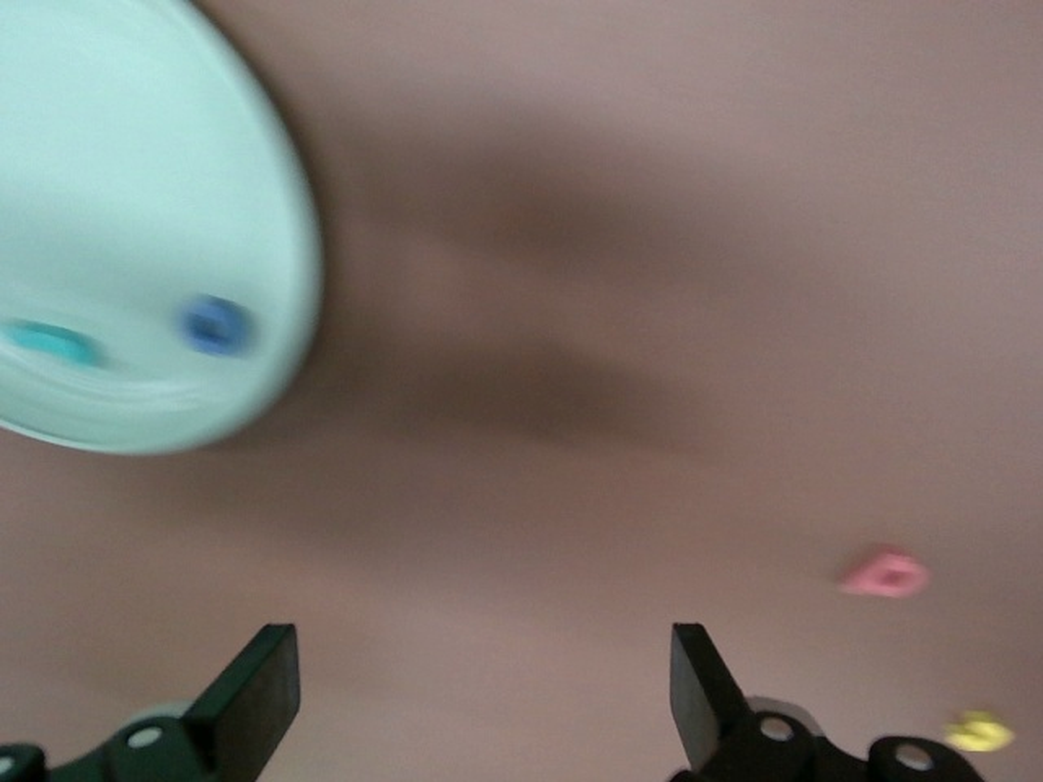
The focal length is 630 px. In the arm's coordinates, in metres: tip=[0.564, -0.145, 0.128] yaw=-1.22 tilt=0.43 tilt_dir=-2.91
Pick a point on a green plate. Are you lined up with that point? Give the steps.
Green plate: at (160, 248)
Going straight down, the gripper lands at: (517, 388)
Offset right in the image ≈ -0.144 m
Offset up in the image ≈ 0.066 m
Image right, in the arm's axes = (cos(yaw), sin(yaw)) = (cos(-1.22), sin(-1.22)) = (0.344, -0.939)
Image up, in the arm's axes = (-sin(yaw), cos(yaw)) = (0.939, 0.344)
Move = offset right * image right + offset up * image up = -0.144 * (0.344, -0.939) + 0.066 * (0.939, 0.344) = (0.012, 0.158) m
Target = tip + move = (0.564, -0.145) + (0.012, 0.158) = (0.576, 0.013) m
Distance to move = sqrt(0.012^2 + 0.158^2) = 0.158 m
Lined up (within 0.02 m)? 0.158 >= 0.02, so no
